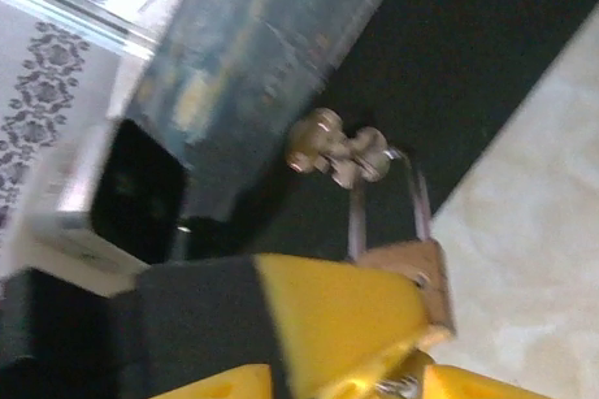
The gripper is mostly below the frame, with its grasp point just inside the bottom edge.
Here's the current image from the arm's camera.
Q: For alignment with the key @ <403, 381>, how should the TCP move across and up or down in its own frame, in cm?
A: You'd move 1.3 centimeters right and 2.4 centimeters down.
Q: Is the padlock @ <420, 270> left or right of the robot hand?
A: Right for the padlock @ <420, 270>.
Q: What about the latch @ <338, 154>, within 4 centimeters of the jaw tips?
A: no
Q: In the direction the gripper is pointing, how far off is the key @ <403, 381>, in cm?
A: 2.3 centimeters forward.
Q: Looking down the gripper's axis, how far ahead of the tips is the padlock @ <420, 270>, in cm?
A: Around 3.7 centimeters to go.
